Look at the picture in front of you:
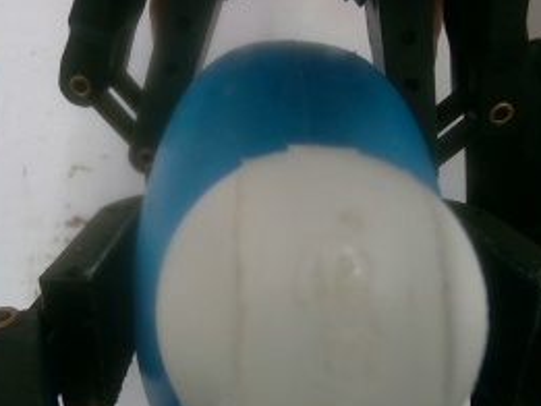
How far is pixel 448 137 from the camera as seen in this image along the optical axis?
11.2 centimetres

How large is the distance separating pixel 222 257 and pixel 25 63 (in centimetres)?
28.7

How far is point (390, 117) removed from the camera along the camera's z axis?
0.09 meters

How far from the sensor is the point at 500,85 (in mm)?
99

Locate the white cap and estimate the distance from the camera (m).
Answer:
(324, 305), 0.058 m

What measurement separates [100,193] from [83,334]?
0.22 metres

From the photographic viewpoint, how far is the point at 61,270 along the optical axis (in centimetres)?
7.1

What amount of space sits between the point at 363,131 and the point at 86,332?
0.06m

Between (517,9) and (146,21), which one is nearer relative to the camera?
(517,9)

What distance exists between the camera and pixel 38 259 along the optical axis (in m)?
0.27

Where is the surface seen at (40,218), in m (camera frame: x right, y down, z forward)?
(-0.143, 0.010, 0.270)

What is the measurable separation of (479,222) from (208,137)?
0.183ft

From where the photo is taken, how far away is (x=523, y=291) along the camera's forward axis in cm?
7.2

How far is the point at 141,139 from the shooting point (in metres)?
0.11

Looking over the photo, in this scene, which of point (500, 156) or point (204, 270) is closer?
point (204, 270)

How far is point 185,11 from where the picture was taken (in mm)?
94

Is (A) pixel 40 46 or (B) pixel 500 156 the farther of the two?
(B) pixel 500 156

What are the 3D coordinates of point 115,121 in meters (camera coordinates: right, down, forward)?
(-0.039, -0.021, 0.112)
